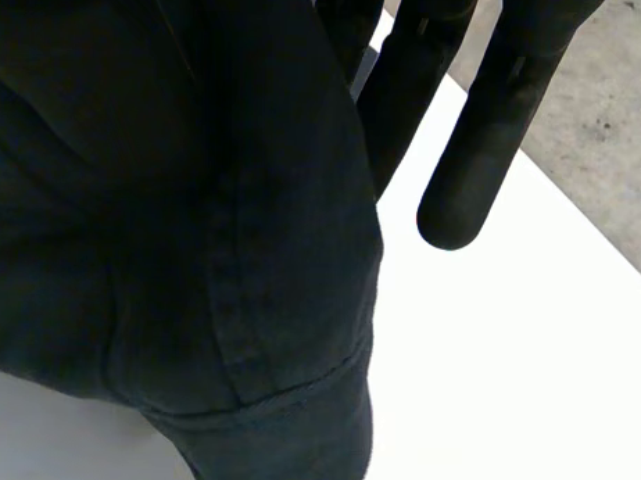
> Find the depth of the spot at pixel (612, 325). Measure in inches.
approximately 17.9 inches
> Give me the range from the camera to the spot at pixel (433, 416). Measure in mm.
approximately 257 millimetres
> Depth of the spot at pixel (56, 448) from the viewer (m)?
approximately 0.159 metres
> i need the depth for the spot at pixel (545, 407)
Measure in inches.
approximately 12.4 inches
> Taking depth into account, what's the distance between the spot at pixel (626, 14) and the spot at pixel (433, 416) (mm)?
approximately 515 millimetres
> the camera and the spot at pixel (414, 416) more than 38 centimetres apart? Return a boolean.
false
